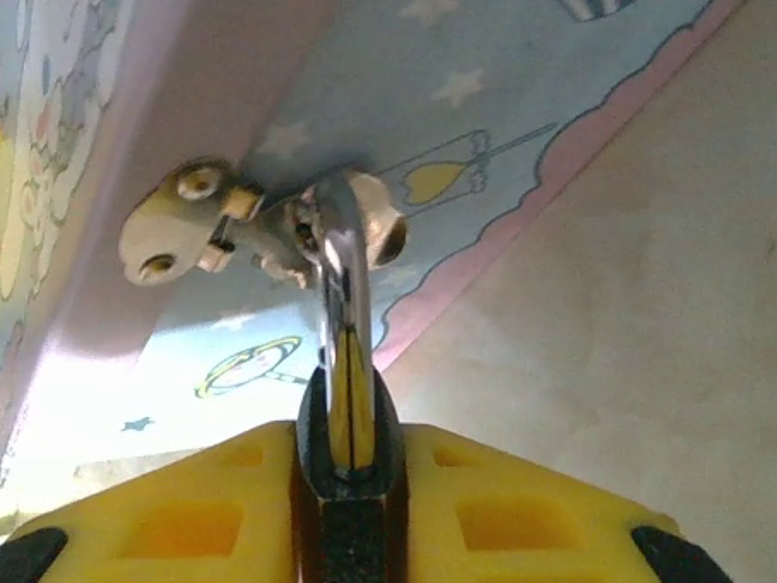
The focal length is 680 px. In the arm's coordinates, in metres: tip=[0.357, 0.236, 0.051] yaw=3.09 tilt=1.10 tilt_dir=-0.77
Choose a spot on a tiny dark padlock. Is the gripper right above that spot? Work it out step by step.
Tiny dark padlock: at (348, 515)
Going straight down, the gripper lands at: (541, 432)
Offset right in the picture ≈ 0.019 m, after correcting for the viewing angle (in raw pixels, the point is left of the landing spot)
Offset up in the picture ≈ -0.001 m
Picture right, in the arm's axes = (cos(yaw), sin(yaw)) = (cos(3.09), sin(3.09)) = (-0.999, 0.052)
Picture up, in the arm's axes = (-sin(yaw), cos(yaw)) = (-0.052, -0.999)
Move = offset right × picture right + offset up × picture up = 0.019 × (-0.999, 0.052) + (-0.001) × (-0.052, -0.999) = (-0.019, 0.002) m
Goal = tip + move = (0.357, 0.236) + (-0.019, 0.002) = (0.338, 0.238) m
Length of the move = √((-0.019)² + 0.002²) = 0.019 m
Lined up (within 0.02 m)? 0.019 < 0.02, so yes
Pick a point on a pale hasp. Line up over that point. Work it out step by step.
Pale hasp: at (199, 224)
Going straight down, the gripper lands at: (541, 432)
Offset right in the picture ≈ -0.001 m
Offset up in the picture ≈ 0.031 m
Picture right, in the arm's axes = (cos(yaw), sin(yaw)) = (cos(3.09), sin(3.09)) = (-0.999, 0.052)
Picture up, in the arm's axes = (-sin(yaw), cos(yaw)) = (-0.052, -0.999)
Move = offset right × picture right + offset up × picture up = -0.001 × (-0.999, 0.052) + 0.031 × (-0.052, -0.999) = (-0.001, -0.031) m
Goal = tip + move = (0.357, 0.236) + (-0.001, -0.031) = (0.356, 0.205) m
Length of the move = √((-0.001)² + (-0.031)²) = 0.031 m
Lined up before the move (within 0.02 m)? 0.031 ≥ 0.02, so no
